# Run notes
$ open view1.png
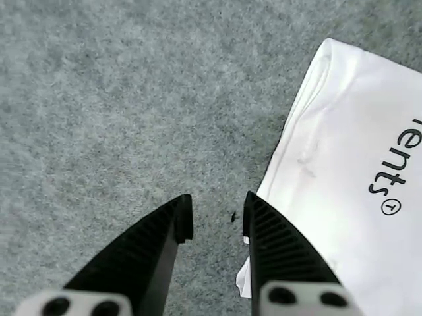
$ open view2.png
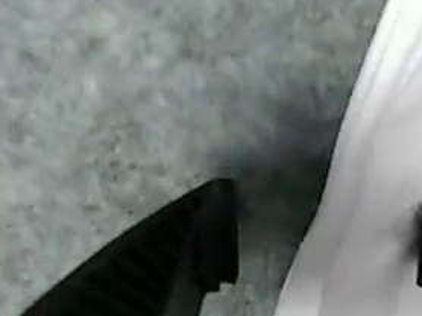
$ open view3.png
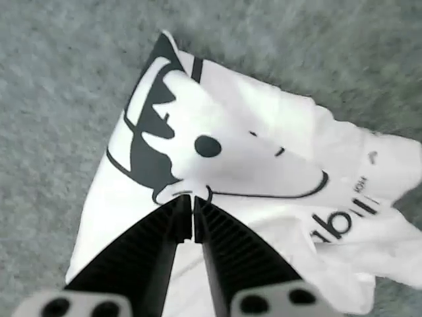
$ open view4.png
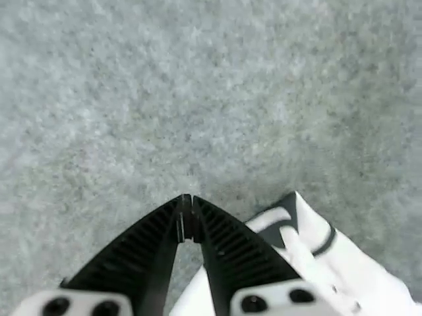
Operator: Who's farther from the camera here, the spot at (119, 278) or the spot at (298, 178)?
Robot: the spot at (298, 178)
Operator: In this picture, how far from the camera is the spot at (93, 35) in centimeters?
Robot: 12.3 cm
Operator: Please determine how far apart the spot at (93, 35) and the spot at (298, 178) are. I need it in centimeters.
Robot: 11.3 cm
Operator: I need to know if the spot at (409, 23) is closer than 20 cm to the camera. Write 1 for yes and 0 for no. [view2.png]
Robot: 1
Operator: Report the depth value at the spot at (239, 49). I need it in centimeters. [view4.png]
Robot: 12.9 cm
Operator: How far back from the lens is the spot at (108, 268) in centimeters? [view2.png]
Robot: 10.6 cm
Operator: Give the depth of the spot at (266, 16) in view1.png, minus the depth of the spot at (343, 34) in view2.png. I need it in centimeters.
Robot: 4.6 cm
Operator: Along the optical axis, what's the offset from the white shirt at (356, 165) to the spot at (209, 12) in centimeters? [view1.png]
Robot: -2.4 cm
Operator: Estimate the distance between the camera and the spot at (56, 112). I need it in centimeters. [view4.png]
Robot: 13.1 cm
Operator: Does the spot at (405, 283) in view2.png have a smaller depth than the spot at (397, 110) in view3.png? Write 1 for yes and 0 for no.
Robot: 1
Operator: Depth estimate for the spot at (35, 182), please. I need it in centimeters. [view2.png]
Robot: 12.3 cm
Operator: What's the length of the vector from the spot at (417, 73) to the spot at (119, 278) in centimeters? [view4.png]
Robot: 15.0 cm
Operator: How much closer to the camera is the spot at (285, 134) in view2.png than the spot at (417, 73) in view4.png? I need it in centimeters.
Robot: 2.1 cm
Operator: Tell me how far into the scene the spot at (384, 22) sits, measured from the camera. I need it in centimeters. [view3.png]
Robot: 14.2 cm
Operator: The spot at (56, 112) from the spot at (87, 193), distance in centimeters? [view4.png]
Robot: 4.0 cm
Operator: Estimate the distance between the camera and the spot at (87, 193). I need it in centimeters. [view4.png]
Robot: 14.3 cm
